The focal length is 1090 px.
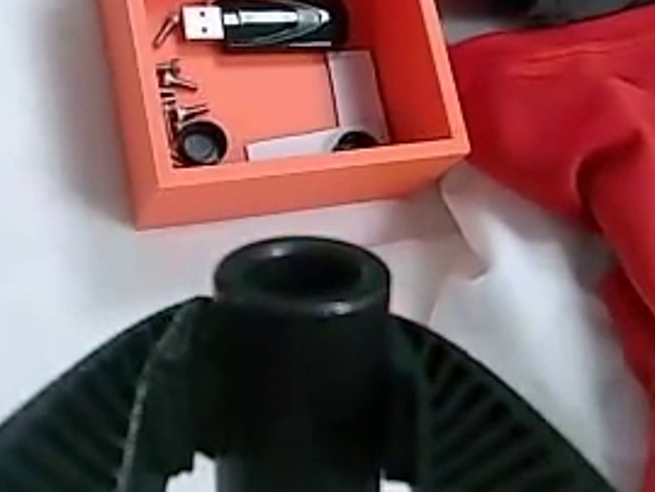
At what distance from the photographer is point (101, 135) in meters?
0.36

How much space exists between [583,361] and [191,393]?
216 millimetres

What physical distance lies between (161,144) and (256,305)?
196mm

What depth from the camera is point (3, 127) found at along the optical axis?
35.4cm

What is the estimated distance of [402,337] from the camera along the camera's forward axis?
0.458 ft

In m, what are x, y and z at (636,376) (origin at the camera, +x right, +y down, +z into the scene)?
(0.092, 0.039, 0.328)

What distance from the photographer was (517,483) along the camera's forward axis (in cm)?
10.7

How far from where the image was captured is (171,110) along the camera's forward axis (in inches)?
14.27

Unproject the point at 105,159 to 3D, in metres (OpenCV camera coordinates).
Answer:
(-0.073, -0.029, 0.361)

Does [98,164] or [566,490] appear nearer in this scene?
[566,490]

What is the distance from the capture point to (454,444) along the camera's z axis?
113 millimetres

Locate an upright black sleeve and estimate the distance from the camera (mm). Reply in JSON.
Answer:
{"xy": [300, 417], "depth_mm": 133}

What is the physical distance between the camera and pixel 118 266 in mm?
353

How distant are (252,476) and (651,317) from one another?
212mm

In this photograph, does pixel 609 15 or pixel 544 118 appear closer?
pixel 544 118

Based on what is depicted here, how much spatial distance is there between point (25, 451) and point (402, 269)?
0.27 metres

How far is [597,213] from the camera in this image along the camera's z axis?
0.34 metres
